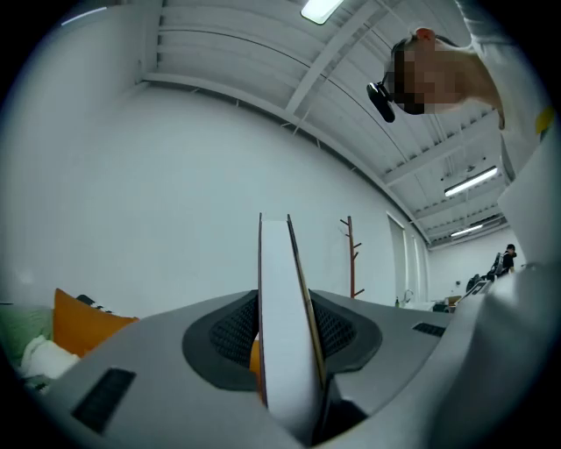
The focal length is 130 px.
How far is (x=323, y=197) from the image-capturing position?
140.7 cm

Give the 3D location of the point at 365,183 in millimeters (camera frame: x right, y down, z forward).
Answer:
(1493, -733, 2007)

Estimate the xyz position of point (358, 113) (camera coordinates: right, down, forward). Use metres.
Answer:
(0.984, -1.386, 1.189)

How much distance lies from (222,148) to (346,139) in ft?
5.364

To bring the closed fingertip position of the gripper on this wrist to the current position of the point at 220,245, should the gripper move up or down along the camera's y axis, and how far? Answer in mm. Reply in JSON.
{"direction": "down", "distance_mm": 80}

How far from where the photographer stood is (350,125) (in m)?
1.365

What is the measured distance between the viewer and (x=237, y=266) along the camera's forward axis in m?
0.832

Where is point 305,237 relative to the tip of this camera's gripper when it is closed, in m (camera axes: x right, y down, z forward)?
(0.222, 0.045, 1.022)

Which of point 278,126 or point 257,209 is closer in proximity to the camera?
point 257,209

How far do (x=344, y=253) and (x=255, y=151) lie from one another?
139.2 cm

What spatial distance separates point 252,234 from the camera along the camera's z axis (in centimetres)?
95.2

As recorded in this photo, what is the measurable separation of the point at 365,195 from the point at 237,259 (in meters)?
2.098

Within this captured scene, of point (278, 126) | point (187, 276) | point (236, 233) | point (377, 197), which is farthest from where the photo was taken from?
point (377, 197)

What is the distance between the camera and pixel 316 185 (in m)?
1.434

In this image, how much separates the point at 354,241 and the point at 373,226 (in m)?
0.616

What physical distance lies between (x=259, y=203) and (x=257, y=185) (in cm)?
17.3

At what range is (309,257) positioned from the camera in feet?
3.543

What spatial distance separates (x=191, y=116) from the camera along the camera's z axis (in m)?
1.023

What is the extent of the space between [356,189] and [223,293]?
6.841ft

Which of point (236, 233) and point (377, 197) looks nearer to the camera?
point (236, 233)

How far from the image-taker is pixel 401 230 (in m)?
2.469

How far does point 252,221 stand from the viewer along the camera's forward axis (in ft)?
3.233

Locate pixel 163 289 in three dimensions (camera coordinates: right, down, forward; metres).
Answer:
(-0.678, 0.376, 0.586)

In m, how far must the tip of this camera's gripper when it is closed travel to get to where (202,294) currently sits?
0.821

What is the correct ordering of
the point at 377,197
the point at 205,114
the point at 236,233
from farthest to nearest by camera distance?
1. the point at 377,197
2. the point at 205,114
3. the point at 236,233

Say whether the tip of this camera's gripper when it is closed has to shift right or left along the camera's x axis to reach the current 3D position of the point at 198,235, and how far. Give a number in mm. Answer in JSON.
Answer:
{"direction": "left", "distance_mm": 533}
